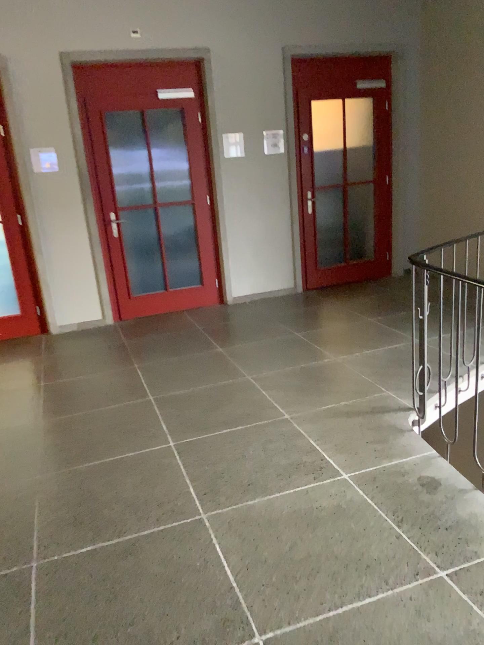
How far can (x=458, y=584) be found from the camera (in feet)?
5.97

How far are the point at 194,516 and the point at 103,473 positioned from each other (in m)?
0.62

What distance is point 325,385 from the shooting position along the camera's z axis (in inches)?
137

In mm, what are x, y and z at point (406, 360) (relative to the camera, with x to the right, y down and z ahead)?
(1171, 319, 3807)

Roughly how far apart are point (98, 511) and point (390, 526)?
4.10 feet

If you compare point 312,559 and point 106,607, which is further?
point 312,559

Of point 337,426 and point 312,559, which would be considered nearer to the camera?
point 312,559

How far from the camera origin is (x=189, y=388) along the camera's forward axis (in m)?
3.62

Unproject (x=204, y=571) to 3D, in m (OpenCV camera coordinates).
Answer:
(-0.14, 0.95, 1.98)

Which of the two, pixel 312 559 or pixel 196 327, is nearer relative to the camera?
pixel 312 559

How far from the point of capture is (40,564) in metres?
2.08

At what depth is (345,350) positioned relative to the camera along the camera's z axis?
4070 millimetres

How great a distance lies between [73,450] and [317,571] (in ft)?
5.07

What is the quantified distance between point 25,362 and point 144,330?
1077mm

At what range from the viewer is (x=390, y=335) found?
14.2 ft

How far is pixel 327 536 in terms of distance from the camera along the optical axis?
82.8 inches

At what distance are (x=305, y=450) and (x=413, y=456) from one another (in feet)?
1.73

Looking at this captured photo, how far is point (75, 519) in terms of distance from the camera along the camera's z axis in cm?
233

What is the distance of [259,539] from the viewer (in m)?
2.12

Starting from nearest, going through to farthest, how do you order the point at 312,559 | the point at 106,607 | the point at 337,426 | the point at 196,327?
the point at 106,607
the point at 312,559
the point at 337,426
the point at 196,327

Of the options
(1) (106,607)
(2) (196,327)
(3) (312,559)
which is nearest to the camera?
(1) (106,607)

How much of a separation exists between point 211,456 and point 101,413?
3.07ft

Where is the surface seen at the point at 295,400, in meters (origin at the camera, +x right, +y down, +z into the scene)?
(0.33, 0.53, 3.31)
